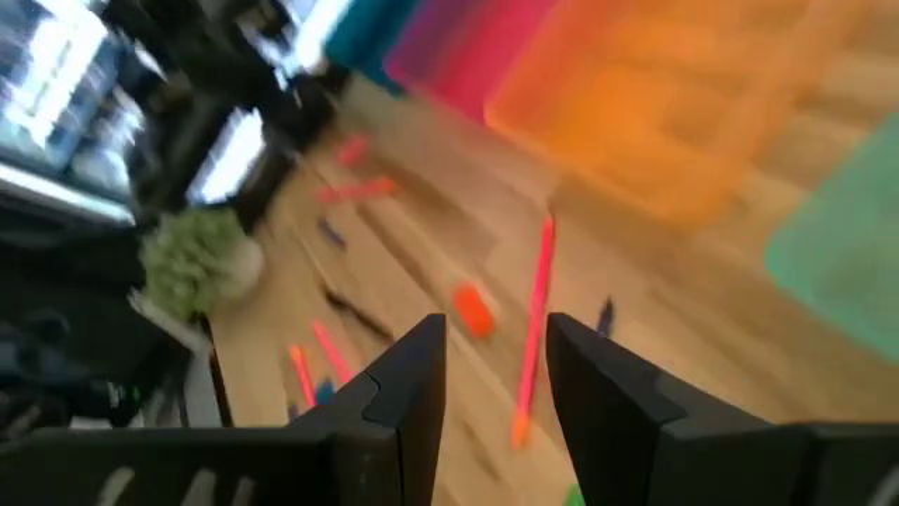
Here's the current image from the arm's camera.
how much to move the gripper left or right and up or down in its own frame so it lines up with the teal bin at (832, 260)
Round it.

20 centimetres to the right, 4 centimetres down.

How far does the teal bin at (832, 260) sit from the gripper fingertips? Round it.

24 centimetres.

